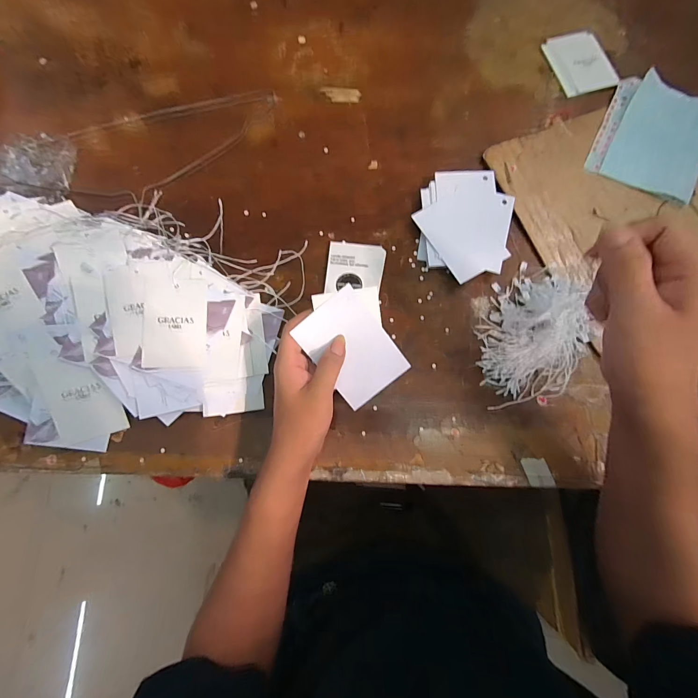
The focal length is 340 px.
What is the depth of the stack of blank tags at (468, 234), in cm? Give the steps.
Edges: (462, 171), (462, 284)
Real span ≈ 13.3 cm
Span in pixels = 284 − 171 = 113 px
Depth = focal length × real span / span in pixels = 340 × 13.3 / 113 = 40.0 cm
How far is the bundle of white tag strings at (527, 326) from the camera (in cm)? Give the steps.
Edges: (524, 261), (524, 402)
Real span ≈ 15.1 cm
Span in pixels = 402 − 261 = 141 px
Depth = focal length × real span / span in pixels = 340 × 15.1 / 141 = 36.4 cm
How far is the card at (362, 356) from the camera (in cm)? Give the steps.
Edges: (324, 295), (392, 382)
Real span ≈ 10.4 cm
Span in pixels = √((392 − 324)² + (382 − 295)²) = 110 px
Depth = focal length × real span / span in pixels = 340 × 10.4 / 110 = 32.1 cm
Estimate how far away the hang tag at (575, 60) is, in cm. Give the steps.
Edges: (564, 34), (595, 91)
Real span ≈ 8.7 cm
Span in pixels = √((595 − 564)² + (91 − 34)²) = 65 px
Depth = focal length × real span / span in pixels = 340 × 8.7 / 65 = 45.5 cm
